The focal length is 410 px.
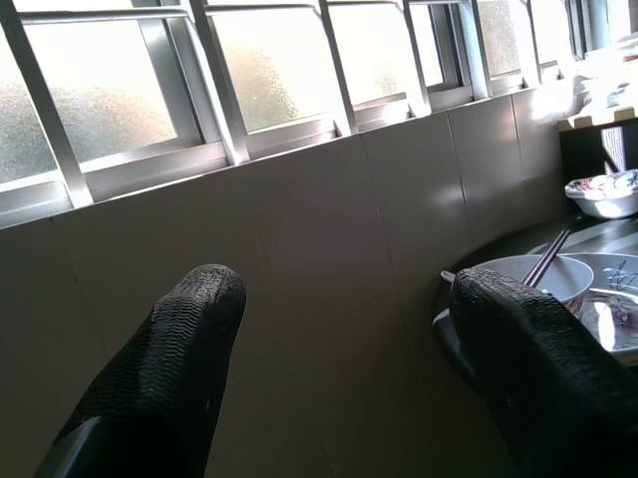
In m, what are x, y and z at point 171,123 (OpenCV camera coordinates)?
(-0.191, -0.150, 0.523)

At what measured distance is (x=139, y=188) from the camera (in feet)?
1.552

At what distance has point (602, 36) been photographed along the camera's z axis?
42.14 inches

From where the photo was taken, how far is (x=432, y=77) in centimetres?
80.0

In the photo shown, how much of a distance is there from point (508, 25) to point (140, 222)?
35.05 inches

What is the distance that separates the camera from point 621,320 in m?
0.385

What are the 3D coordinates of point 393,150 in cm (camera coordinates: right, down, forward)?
(10.7, -12.9, 58.8)

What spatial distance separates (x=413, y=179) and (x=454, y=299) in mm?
536

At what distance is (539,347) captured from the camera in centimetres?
6.6

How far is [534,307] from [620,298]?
17.22 inches

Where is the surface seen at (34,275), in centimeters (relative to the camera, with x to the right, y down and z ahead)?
(-25.6, 3.2, 36.4)

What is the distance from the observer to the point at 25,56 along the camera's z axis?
0.407 meters

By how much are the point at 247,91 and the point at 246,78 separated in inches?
0.70

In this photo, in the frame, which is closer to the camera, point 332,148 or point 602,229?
point 332,148

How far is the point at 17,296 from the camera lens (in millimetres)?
359

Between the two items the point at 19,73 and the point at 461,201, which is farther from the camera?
the point at 461,201

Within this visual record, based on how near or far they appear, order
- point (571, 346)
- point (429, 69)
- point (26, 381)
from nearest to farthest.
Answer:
1. point (571, 346)
2. point (26, 381)
3. point (429, 69)

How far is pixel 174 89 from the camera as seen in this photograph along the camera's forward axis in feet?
1.694

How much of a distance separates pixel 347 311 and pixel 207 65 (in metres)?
0.364

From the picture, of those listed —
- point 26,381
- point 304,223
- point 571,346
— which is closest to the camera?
point 571,346

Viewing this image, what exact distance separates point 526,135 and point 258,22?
0.554m

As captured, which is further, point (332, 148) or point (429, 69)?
point (429, 69)

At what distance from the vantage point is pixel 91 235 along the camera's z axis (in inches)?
15.17
